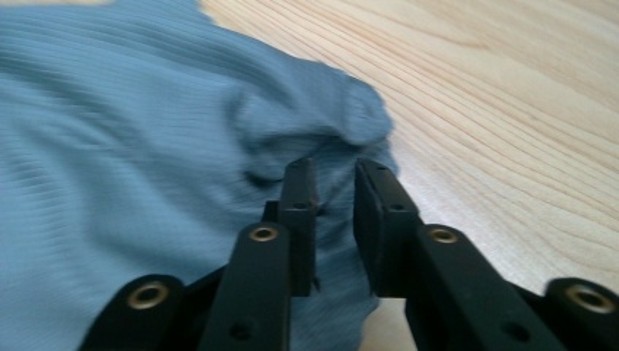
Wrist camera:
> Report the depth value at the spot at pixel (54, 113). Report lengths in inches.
Approximately 4.9 inches.
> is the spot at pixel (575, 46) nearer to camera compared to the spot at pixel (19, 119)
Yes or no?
No.
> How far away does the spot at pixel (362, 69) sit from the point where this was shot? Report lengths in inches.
Approximately 6.0 inches.
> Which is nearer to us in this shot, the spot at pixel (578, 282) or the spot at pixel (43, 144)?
The spot at pixel (578, 282).
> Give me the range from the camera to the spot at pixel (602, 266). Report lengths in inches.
Approximately 4.7 inches.
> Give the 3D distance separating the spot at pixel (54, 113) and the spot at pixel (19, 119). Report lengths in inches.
Approximately 0.4 inches.
